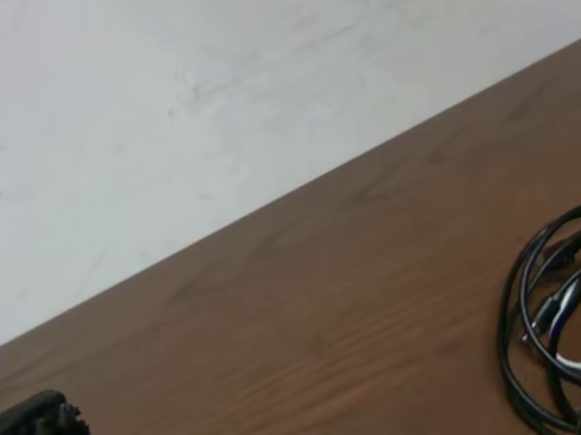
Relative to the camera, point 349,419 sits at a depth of 315 millimeters.
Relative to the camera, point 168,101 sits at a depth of 572 millimeters.
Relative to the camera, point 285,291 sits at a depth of 461 millimeters.
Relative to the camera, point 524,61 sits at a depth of 673 millimeters.
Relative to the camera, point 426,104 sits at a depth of 655 millimeters.
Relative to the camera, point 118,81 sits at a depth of 553 millimeters.
